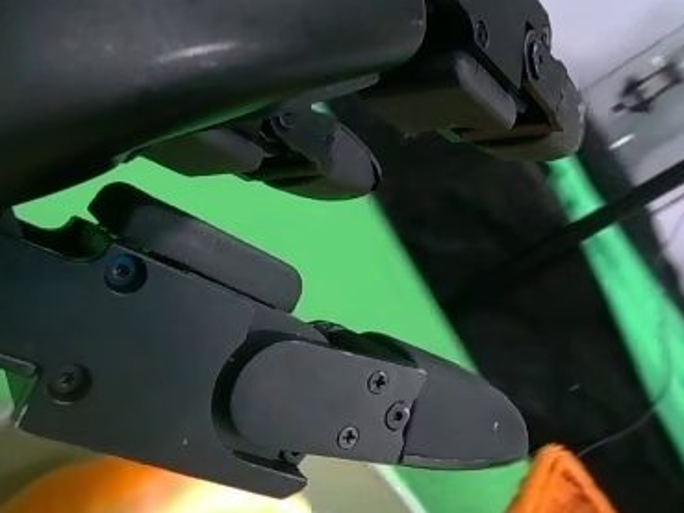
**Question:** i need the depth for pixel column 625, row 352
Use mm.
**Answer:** The camera is 830 mm from pixel column 625, row 352.

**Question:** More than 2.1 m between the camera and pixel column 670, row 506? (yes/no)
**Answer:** No.

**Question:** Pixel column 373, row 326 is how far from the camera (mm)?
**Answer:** Roughly 483 mm.

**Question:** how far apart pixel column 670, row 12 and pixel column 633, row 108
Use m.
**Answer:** About 0.497 m, straight-line.

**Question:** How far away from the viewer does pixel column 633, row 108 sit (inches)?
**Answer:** Somewhere near 52.9 in.

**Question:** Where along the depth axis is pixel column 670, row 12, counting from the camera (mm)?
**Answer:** The depth is 1663 mm.

